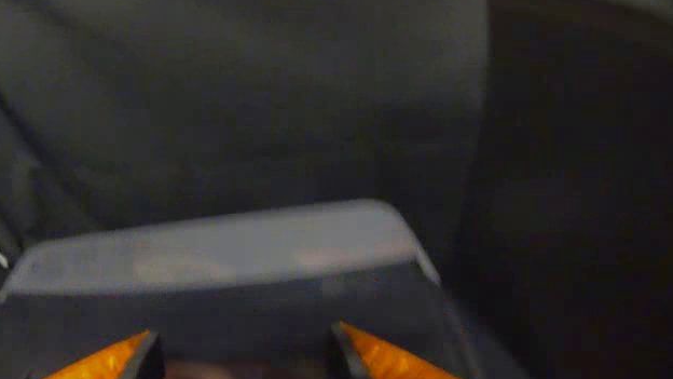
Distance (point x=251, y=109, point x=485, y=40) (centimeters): 37.9
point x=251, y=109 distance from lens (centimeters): 46.1
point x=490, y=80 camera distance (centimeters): 49.1
